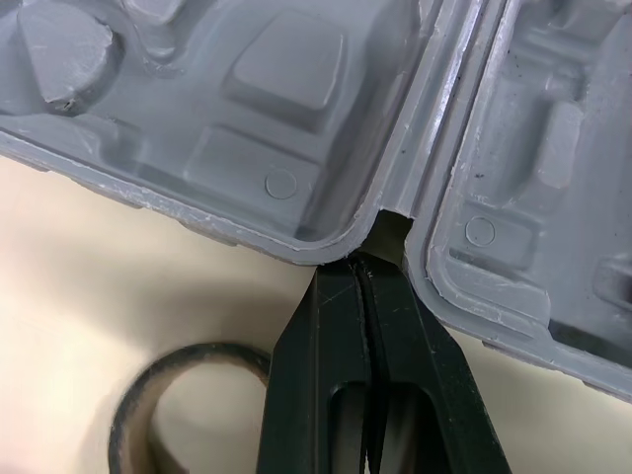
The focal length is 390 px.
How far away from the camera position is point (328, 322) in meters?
0.06

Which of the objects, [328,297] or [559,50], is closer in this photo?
[328,297]

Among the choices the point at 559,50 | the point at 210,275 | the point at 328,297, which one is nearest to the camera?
the point at 328,297

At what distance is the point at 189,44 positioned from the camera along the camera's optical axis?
10.4 cm

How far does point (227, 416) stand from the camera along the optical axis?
9.0cm

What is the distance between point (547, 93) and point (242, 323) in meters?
0.11

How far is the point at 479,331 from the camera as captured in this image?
0.08m

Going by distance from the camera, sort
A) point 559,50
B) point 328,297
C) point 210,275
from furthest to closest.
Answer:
point 559,50 > point 210,275 > point 328,297

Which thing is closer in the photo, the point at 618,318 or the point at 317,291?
the point at 317,291

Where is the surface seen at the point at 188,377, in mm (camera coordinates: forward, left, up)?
(92, 31, -34)

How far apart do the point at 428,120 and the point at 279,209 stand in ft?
0.14

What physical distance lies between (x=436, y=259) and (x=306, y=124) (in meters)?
0.05

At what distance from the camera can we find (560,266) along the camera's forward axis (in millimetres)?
101

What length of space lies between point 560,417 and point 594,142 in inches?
3.03

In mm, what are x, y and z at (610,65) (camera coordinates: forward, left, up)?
(114, -87, 50)

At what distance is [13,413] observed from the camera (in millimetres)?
88

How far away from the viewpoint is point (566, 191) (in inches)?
4.08

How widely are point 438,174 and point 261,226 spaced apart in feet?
0.14

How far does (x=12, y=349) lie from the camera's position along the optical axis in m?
0.09

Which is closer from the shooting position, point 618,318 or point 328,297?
point 328,297

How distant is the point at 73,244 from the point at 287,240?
0.06 metres

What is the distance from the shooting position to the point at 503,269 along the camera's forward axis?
0.312ft

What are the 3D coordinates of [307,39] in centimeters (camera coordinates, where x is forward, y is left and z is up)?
(10.7, 0.3, 5.4)
